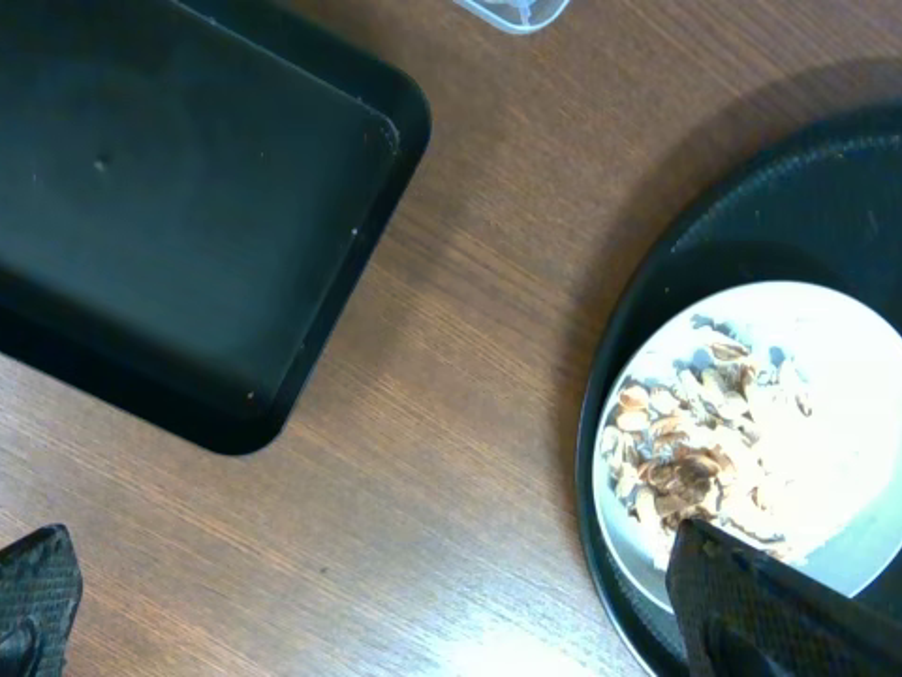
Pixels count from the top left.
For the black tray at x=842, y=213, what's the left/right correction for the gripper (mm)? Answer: 250 millimeters to the right
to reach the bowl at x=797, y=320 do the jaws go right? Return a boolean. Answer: true
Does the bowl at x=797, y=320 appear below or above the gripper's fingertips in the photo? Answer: above
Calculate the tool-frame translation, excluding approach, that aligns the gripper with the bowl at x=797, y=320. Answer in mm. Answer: 223 millimeters to the right, then 60 millimeters down
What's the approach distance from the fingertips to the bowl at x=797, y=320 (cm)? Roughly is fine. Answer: 22 centimeters
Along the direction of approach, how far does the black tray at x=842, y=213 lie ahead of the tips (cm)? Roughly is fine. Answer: 25 centimeters
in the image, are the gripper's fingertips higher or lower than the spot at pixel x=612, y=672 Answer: higher
